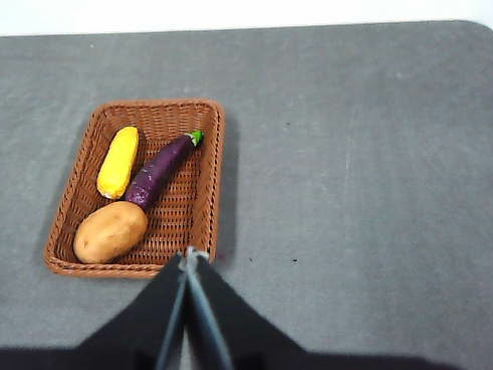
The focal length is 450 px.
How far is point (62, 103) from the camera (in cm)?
76.4
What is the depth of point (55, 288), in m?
0.54
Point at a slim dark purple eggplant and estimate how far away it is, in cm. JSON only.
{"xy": [146, 187], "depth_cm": 56.3}
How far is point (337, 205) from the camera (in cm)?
58.5
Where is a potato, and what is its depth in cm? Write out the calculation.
Location: (116, 226)
Opposite edges: (74, 251), (143, 213)
Size in pixels = sqrt((143 - 74)**2 + (251 - 213)**2) = 79 px
Physical size ~ 8.9 cm
Depth = focal length * physical size / size in pixels = 450 * 8.9 / 79 = 50.7 cm
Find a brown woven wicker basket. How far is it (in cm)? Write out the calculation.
Location: (183, 217)
Opposite edges: (67, 182), (219, 193)
Size in pixels = sqrt((219 - 67)**2 + (193 - 182)**2) = 152 px
Physical size ~ 19.3 cm
Depth = focal length * physical size / size in pixels = 450 * 19.3 / 152 = 57.1 cm
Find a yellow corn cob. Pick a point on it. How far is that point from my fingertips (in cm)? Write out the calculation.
Where the fingertips would meet: pixel (192, 262), depth ~ 13.4 cm
Yellow corn cob: pixel (114, 176), depth ~ 57.7 cm
Forward = object depth - fingertip depth = 57.7 - 13.4 = 44.3 cm
Right of the fingertips ~ -9.9 cm
Down from the fingertips ~ -2.5 cm
Straight-line distance = sqrt(forward**2 + right**2 + down**2) = sqrt(44.3**2 + (-9.9)**2 + (-2.5)**2) = 45.5 cm
